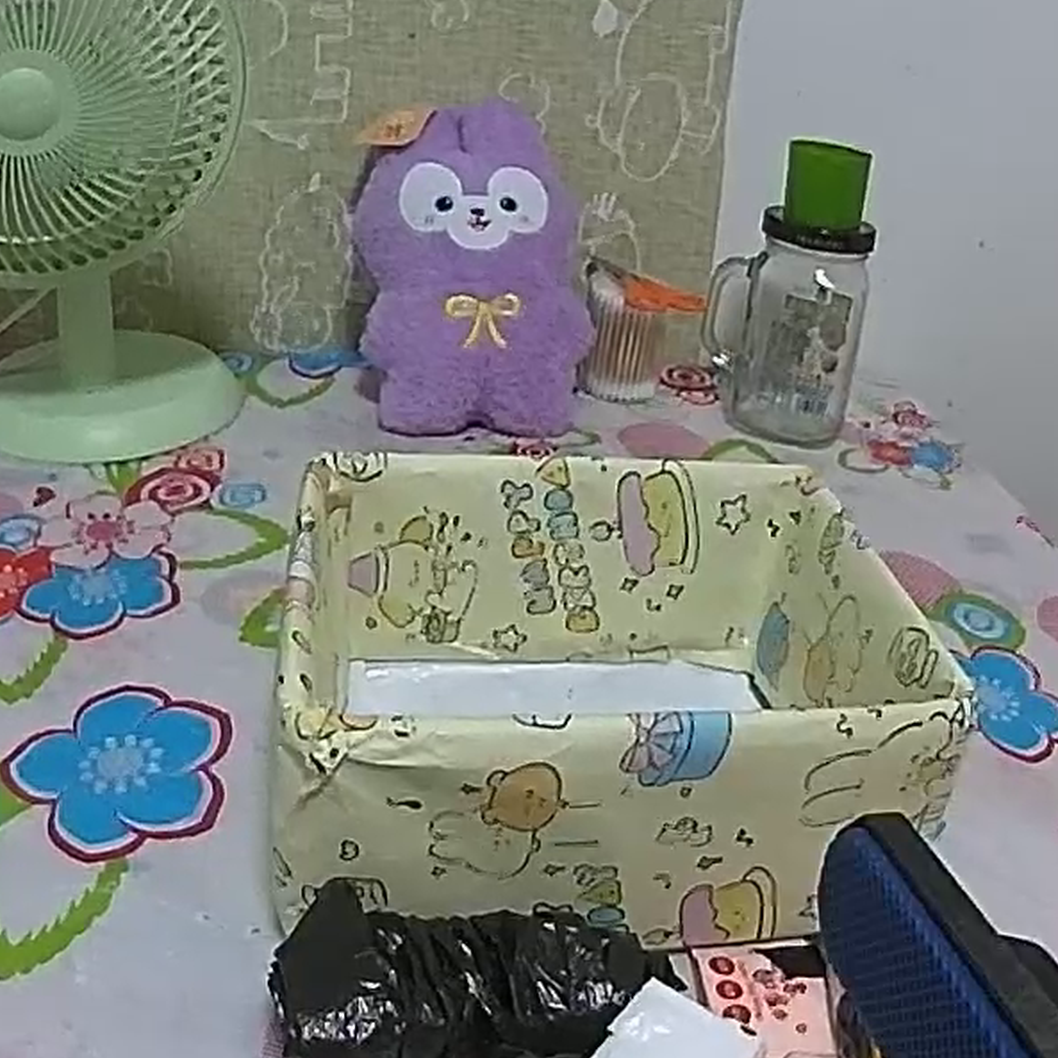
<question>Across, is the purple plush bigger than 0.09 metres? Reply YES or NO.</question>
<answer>YES</answer>
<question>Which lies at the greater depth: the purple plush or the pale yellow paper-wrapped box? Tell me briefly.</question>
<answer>I'd go with the purple plush.</answer>
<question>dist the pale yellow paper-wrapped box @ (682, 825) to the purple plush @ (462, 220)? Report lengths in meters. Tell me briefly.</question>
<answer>roughly 0.443 metres</answer>
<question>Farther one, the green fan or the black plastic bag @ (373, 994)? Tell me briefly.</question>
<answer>The more distant is the green fan.</answer>
